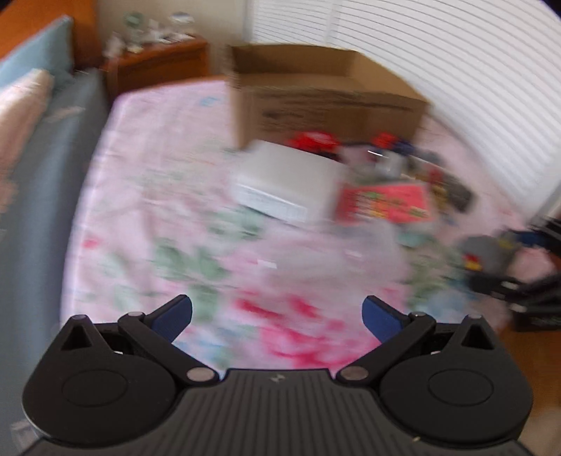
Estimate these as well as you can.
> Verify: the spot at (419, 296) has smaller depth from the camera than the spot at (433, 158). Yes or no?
yes
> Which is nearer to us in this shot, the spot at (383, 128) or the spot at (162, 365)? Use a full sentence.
Weighing the spot at (383, 128) against the spot at (162, 365) for camera distance, the nearer is the spot at (162, 365).
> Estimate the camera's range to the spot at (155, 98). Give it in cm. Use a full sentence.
Measured from the camera, the spot at (155, 98) is 36 cm away.
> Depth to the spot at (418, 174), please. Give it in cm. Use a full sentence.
Seen from the camera, the spot at (418, 174) lies at a depth of 23 cm.
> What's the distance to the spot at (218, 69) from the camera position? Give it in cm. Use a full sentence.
The distance between the camera and the spot at (218, 69) comes out to 133 cm.
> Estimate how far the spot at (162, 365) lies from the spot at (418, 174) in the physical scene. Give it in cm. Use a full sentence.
The straight-line distance between the spot at (418, 174) and the spot at (162, 365) is 26 cm.
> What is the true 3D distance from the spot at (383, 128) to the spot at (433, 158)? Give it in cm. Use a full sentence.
A string stretched from the spot at (383, 128) to the spot at (433, 158) would measure 9 cm.
